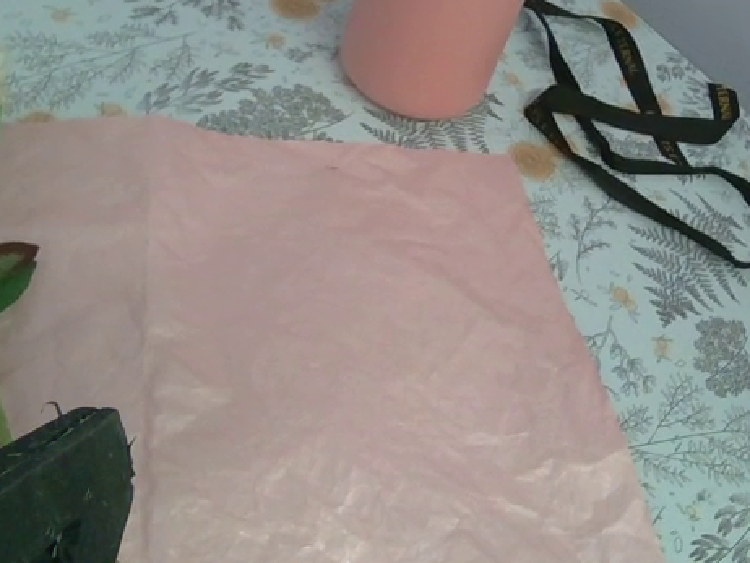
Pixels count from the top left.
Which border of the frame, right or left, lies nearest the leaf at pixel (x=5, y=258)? left
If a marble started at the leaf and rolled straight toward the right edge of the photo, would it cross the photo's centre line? yes
